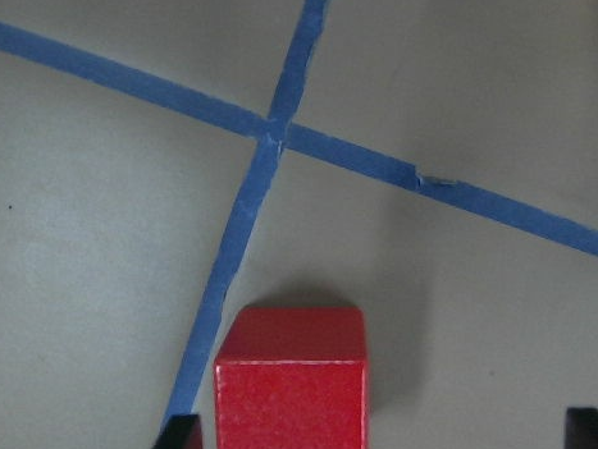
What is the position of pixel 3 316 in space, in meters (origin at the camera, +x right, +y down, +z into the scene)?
(-0.117, 0.037, 0.245)

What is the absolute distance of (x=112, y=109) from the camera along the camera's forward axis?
22.4 cm

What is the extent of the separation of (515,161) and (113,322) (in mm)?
168

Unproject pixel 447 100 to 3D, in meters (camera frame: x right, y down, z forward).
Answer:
(0.054, -0.045, 0.214)

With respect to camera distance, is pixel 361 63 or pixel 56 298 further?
pixel 56 298

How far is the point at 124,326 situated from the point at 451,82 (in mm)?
158

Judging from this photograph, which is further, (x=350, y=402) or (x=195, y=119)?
(x=195, y=119)

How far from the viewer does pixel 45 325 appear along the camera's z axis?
245 millimetres

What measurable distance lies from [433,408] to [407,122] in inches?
4.56

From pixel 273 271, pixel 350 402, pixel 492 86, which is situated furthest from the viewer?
pixel 273 271

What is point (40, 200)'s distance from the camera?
23.4 centimetres

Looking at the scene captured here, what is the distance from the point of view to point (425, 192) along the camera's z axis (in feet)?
0.728

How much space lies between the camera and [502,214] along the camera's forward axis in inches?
8.72

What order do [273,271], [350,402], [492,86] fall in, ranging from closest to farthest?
1. [350,402]
2. [492,86]
3. [273,271]

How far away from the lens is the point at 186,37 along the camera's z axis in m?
0.217

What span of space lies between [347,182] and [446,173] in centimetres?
3.7

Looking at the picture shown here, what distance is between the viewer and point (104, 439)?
253 millimetres

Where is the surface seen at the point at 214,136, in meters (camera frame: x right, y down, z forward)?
(-0.031, -0.033, 0.224)

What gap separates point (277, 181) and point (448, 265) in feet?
0.241

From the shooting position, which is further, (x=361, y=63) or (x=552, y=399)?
(x=552, y=399)

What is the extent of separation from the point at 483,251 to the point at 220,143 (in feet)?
0.353

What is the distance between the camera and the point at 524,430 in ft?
0.786

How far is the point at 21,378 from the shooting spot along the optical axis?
0.821ft
